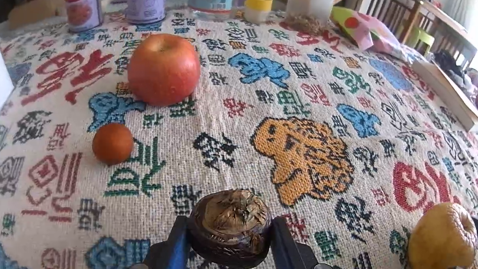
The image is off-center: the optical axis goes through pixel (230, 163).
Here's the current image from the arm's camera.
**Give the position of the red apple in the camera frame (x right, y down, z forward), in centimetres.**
(-5.2, -7.4, 18.3)

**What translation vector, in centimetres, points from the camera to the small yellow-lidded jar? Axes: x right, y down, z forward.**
(5.1, -26.4, 36.2)

